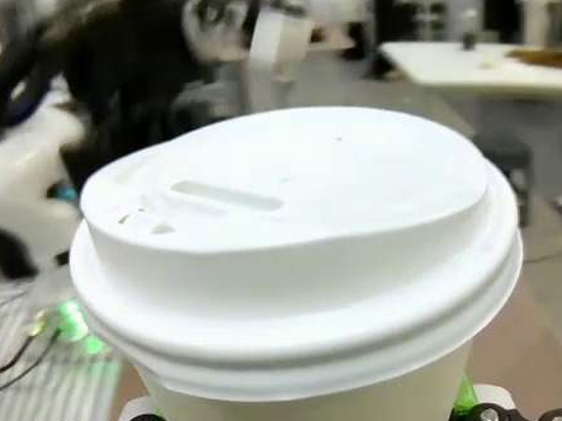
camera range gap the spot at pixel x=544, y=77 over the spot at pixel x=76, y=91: 1242 millimetres
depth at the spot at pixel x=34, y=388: 725 millimetres
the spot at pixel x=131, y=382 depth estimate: 561 millimetres
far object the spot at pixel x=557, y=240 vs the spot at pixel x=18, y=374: the spot at pixel x=557, y=240
